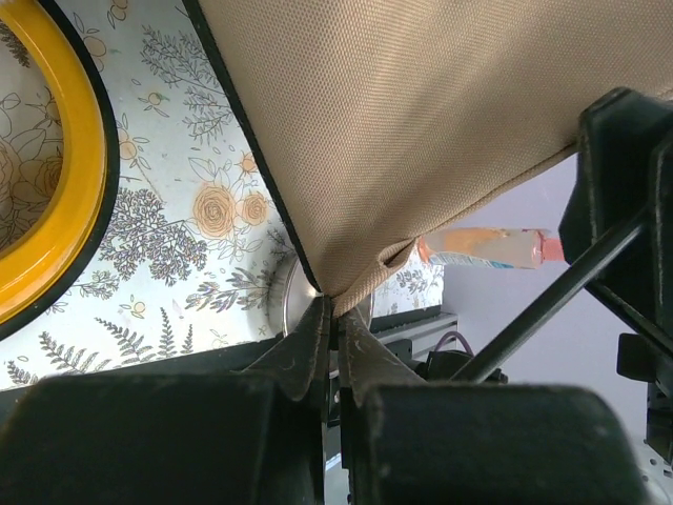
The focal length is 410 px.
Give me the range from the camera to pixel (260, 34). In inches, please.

Its depth is about 4.4 inches.

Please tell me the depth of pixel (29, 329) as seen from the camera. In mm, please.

It's about 220 millimeters away.

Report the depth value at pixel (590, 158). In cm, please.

11.9 centimeters from the camera.

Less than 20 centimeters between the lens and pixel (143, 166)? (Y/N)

N.

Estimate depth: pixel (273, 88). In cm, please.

11.8 centimeters from the camera.

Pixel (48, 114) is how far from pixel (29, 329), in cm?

My estimate is 11.8 centimeters.

